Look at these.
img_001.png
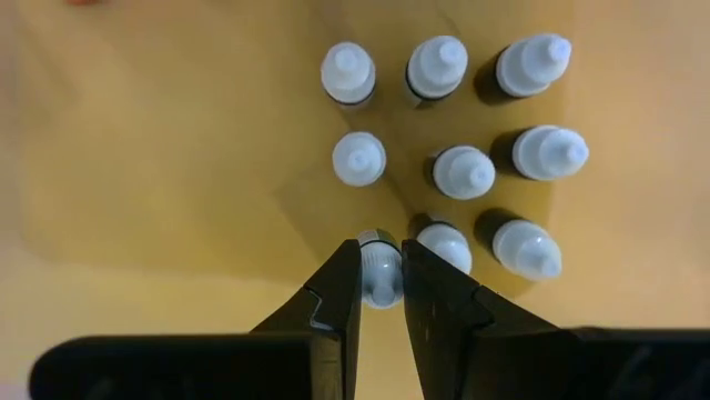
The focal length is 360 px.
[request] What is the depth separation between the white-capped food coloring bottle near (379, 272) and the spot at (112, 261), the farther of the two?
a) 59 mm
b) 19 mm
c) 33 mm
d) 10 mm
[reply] a
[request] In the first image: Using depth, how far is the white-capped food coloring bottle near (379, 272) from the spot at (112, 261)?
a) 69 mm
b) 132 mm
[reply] b
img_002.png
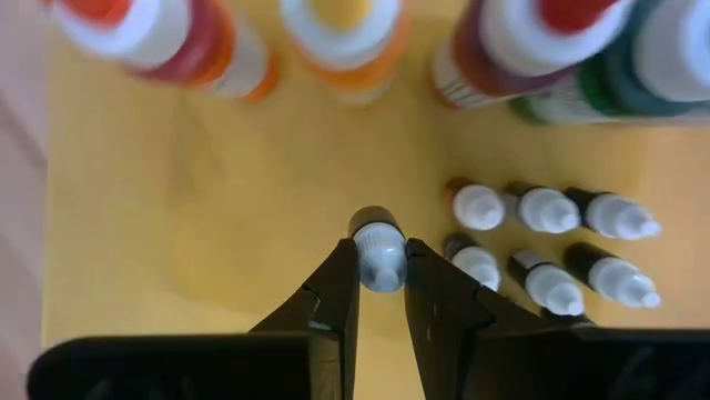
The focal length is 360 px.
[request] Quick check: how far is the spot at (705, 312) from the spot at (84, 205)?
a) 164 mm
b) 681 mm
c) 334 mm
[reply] c
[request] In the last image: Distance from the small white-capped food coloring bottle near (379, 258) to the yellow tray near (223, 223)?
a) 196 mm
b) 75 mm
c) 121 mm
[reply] c
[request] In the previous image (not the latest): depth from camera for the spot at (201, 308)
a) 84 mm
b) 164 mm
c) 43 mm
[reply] b
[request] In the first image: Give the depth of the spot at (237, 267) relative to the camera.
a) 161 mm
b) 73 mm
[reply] a
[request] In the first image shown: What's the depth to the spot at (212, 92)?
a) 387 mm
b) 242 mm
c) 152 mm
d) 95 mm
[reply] c
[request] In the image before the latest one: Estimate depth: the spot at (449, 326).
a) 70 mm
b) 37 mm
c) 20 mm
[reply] a
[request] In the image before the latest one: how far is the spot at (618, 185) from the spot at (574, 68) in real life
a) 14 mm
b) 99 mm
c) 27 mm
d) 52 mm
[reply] d
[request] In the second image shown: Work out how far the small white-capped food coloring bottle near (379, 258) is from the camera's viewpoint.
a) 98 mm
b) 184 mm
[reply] a
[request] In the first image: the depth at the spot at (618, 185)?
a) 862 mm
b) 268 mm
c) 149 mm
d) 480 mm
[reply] c
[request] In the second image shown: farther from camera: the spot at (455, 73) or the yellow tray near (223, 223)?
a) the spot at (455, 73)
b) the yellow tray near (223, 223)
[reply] b
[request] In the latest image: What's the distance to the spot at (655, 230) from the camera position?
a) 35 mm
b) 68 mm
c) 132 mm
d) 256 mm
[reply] c
